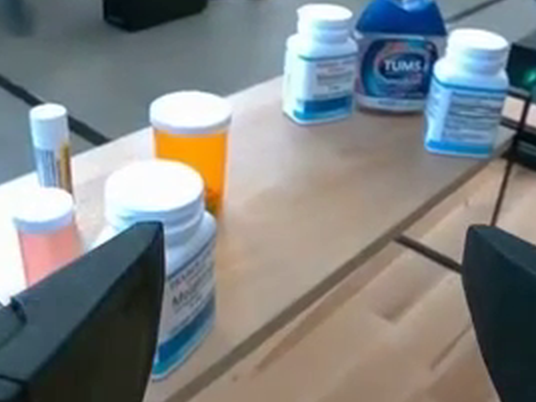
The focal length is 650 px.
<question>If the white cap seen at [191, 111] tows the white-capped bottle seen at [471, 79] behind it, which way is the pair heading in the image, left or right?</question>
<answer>left</answer>
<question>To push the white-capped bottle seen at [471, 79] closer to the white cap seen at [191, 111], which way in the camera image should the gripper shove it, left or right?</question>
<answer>left</answer>
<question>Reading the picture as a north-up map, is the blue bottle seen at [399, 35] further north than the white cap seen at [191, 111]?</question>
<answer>yes</answer>
